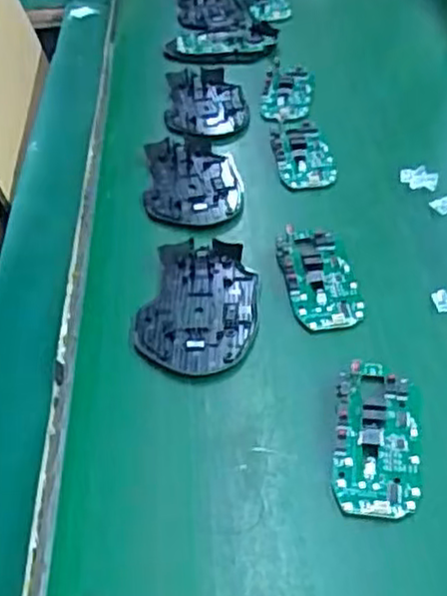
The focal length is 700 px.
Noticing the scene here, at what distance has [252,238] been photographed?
1.612 feet

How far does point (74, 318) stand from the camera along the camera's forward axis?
0.451 meters

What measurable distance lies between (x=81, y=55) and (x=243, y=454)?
0.472 m

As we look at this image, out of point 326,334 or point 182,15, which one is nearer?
point 326,334

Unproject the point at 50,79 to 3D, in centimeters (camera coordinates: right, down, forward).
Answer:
(-16.1, -20.3, 68.0)

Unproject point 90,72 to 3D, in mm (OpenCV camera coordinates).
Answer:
(-124, -211, 681)

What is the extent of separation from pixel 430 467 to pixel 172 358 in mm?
160

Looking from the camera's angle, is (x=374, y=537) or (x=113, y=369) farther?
(x=113, y=369)

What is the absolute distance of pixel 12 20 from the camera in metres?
0.642

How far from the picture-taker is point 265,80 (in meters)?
0.632

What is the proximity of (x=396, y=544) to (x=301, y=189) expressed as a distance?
293 millimetres

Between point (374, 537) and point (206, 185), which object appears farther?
point (206, 185)

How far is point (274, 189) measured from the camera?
539mm

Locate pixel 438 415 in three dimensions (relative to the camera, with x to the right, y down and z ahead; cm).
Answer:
(11.8, 6.5, 37.6)

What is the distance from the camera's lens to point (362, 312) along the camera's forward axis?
0.436 metres

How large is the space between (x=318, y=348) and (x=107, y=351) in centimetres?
12.8

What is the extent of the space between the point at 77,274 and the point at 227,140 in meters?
0.187

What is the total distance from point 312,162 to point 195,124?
0.110 metres

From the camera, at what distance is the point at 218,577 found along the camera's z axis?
317 millimetres

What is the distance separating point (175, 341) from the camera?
1.388ft

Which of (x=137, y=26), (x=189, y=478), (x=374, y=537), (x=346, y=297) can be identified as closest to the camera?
(x=374, y=537)

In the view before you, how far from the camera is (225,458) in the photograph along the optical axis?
1.199 feet

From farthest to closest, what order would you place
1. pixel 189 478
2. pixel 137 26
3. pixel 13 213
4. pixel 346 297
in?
pixel 137 26, pixel 13 213, pixel 346 297, pixel 189 478
